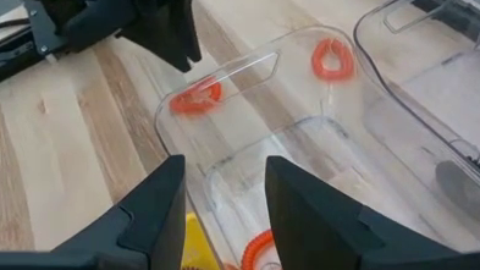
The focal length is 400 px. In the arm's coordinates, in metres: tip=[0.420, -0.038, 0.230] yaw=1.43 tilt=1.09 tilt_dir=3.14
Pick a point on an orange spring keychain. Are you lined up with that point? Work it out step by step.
Orange spring keychain: at (331, 45)
Spot straight below the gripper: below the picture
Offset right in the picture ~ 0.093 m
Offset up in the picture ~ 0.284 m
Picture right, in the arm's axes = (cos(yaw), sin(yaw)) = (cos(1.43), sin(1.43)) = (0.140, 0.990)
Picture up, in the arm's axes = (-sin(yaw), cos(yaw)) = (-0.990, 0.140)
Move = offset right * picture right + offset up * picture up = 0.093 * (0.140, 0.990) + 0.284 * (-0.990, 0.140) = (-0.268, 0.132) m
Target = tip + move = (0.420, -0.038) + (-0.268, 0.132) = (0.152, 0.094) m
Length of the move = sqrt((-0.268)**2 + 0.132**2) = 0.299 m
Lined up (within 0.02 m)? 0.299 >= 0.02, so no
